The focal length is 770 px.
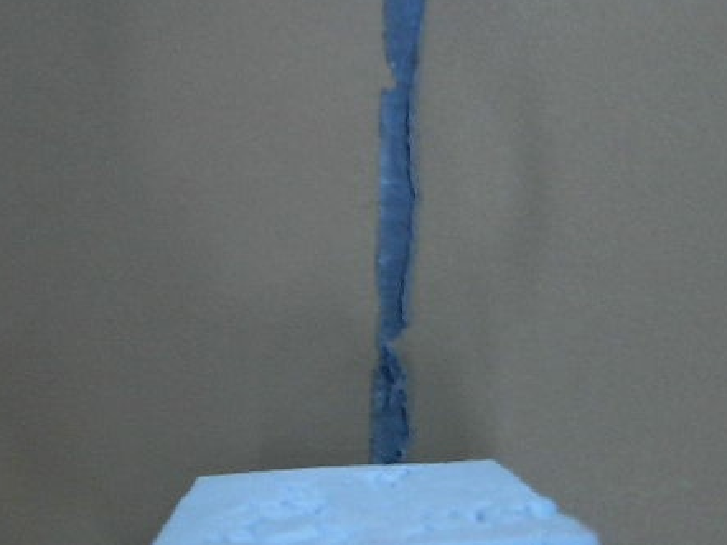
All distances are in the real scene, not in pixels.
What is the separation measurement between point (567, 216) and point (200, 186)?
3.37 inches

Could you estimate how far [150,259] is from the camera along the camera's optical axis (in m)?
0.172

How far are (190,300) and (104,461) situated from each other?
0.134 ft

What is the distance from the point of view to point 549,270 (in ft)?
0.596

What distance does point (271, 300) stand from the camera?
0.175 metres

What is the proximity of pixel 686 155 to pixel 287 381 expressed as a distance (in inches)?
4.23

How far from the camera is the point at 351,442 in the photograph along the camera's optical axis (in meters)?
0.175

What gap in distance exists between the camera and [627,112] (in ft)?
0.608

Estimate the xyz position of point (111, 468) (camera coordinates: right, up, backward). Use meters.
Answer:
(-0.057, -0.044, -0.169)

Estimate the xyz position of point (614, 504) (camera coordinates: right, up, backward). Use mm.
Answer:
(57, -53, -181)

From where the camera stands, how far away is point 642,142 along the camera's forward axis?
185 millimetres

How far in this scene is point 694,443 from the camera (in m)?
0.184

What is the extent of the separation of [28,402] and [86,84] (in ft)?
0.242

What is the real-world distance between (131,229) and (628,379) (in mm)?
120

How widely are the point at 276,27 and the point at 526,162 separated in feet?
0.218

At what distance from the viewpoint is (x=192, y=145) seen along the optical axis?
17.4 centimetres

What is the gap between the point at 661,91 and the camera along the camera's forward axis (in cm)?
18.6

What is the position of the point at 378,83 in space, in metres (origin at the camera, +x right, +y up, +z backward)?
(0.003, 0.044, -0.179)
